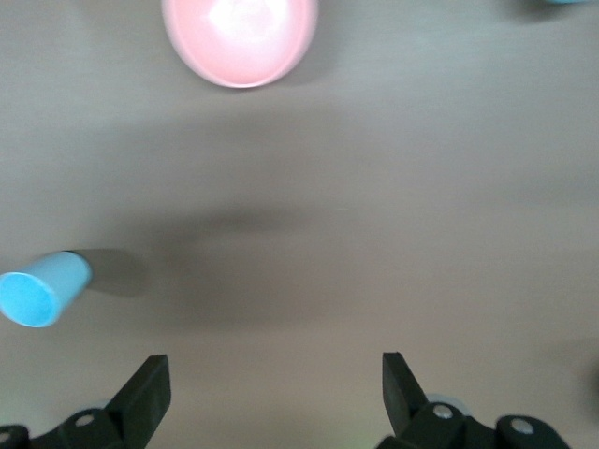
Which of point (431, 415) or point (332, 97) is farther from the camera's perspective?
point (332, 97)

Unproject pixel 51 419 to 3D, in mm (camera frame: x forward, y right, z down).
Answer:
(645, -449, 348)

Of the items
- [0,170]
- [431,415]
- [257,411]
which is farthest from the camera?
[257,411]

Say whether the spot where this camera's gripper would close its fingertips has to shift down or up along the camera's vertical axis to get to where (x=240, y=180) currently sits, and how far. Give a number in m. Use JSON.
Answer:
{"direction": "up", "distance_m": 0.117}

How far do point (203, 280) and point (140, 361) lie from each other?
0.646 feet

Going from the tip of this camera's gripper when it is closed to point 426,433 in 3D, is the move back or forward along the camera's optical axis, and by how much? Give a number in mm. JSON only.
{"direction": "back", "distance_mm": 70}

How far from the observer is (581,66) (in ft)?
1.235

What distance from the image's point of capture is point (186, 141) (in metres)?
0.440

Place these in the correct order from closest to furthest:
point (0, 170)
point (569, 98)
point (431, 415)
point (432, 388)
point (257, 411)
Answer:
point (431, 415) < point (569, 98) < point (0, 170) < point (432, 388) < point (257, 411)

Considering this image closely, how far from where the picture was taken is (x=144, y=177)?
46.1cm

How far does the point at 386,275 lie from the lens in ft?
1.589

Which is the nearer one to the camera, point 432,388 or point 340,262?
point 340,262

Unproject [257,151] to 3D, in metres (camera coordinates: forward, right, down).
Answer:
(0.438, -0.053, -0.090)

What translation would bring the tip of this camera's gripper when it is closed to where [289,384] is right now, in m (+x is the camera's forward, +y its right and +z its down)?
(0.406, -0.008, 0.191)

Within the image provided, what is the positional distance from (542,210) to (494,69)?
0.178 meters

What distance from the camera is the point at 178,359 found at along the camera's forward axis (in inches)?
22.43

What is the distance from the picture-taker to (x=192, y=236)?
48.7 centimetres

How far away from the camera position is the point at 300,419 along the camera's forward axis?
1.955ft

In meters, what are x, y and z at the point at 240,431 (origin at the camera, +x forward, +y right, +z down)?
(0.619, -0.106, 0.354)

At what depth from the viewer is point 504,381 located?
1.750ft

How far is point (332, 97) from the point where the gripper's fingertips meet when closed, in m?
0.322

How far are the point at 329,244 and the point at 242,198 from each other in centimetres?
12.7

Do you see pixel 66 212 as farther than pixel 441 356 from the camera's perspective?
No

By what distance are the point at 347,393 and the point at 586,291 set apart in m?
0.362

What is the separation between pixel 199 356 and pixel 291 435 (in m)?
0.213

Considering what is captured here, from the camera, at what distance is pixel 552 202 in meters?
0.430

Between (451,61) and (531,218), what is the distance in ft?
0.699
